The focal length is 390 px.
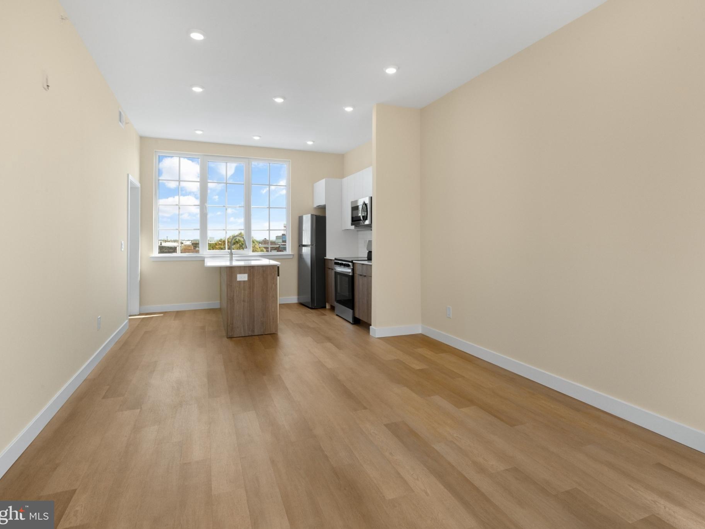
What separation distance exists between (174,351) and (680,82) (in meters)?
4.68

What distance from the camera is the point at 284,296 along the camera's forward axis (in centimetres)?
727

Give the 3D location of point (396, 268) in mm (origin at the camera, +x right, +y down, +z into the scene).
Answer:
(542, 50, 4746)

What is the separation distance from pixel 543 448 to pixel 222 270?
4.23m

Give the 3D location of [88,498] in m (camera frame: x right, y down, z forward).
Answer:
(-1.17, 1.04, 1.77)

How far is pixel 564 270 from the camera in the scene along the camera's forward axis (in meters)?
2.94

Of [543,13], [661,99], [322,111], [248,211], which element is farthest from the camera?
[248,211]

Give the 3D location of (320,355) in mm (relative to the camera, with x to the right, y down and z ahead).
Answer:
(-320, 921, 3960)

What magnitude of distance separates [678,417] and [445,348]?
85.9 inches

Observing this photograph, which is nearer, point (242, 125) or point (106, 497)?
point (106, 497)

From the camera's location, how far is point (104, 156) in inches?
159

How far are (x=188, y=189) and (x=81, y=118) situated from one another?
135 inches

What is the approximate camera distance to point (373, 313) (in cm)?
474

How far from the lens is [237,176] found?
6.95 m

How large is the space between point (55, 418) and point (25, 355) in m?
0.60

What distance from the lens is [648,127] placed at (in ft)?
7.68

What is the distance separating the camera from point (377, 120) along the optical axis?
182 inches

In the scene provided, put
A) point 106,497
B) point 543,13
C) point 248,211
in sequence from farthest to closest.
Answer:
1. point 248,211
2. point 543,13
3. point 106,497

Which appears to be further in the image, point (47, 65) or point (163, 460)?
point (47, 65)

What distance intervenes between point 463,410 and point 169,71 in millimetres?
3999

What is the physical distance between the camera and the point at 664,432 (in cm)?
227

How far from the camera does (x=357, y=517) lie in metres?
1.62
